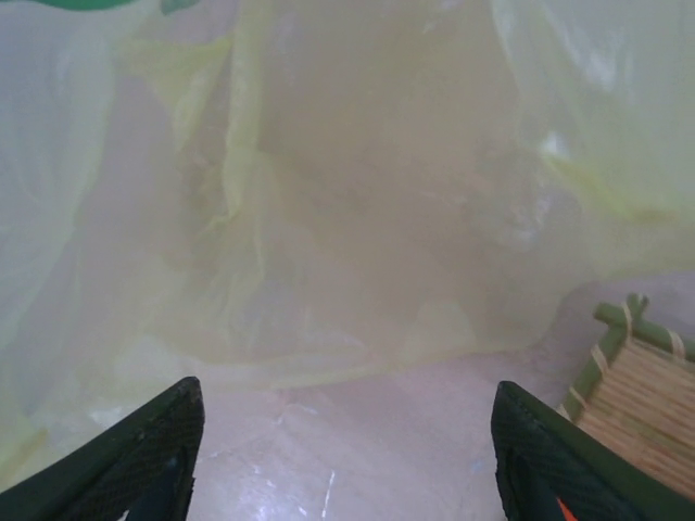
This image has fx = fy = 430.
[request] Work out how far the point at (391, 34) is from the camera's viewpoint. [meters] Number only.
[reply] 0.352
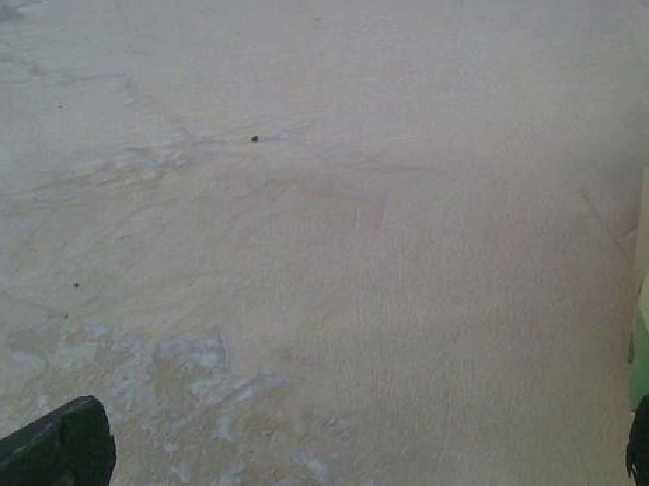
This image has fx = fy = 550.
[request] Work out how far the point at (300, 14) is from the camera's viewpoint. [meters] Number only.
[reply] 0.302
